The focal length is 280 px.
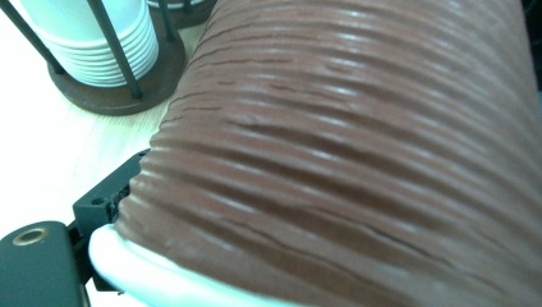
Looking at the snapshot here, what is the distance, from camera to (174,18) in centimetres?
25.9

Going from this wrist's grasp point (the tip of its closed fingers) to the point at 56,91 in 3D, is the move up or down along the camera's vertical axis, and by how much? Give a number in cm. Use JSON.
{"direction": "up", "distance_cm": 5.6}

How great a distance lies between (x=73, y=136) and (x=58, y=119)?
2.0 cm

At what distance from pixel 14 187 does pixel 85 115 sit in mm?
67

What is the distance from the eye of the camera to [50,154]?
0.663 feet

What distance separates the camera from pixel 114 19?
0.572 ft

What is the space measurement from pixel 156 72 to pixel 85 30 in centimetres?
6.3

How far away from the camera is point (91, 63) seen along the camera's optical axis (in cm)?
19.0

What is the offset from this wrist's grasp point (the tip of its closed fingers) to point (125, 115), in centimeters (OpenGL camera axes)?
(-12.6, 3.7, -11.0)

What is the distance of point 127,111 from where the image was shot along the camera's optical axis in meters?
0.22

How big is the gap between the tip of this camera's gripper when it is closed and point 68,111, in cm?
20.3

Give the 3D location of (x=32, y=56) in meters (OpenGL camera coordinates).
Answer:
(-0.200, 0.081, -0.232)

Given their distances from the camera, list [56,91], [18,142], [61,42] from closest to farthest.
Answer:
[61,42] < [18,142] < [56,91]

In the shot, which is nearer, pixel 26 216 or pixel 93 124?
pixel 26 216

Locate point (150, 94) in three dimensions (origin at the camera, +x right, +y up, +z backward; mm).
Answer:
(-96, 47, -221)

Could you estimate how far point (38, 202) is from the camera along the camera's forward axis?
0.617 feet

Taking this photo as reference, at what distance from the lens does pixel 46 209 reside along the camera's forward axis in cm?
18.7

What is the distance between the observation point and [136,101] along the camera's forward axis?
21.7 cm

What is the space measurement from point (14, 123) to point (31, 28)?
0.247 ft

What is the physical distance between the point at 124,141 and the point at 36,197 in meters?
0.07

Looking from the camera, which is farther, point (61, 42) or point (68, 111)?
point (68, 111)

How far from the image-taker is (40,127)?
20.9 cm

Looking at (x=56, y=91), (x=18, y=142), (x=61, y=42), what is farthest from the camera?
(x=56, y=91)

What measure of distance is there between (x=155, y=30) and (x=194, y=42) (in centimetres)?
3.5

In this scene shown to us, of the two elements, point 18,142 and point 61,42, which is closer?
point 61,42

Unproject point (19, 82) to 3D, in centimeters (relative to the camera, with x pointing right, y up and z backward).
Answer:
(-20.1, 5.7, -22.1)
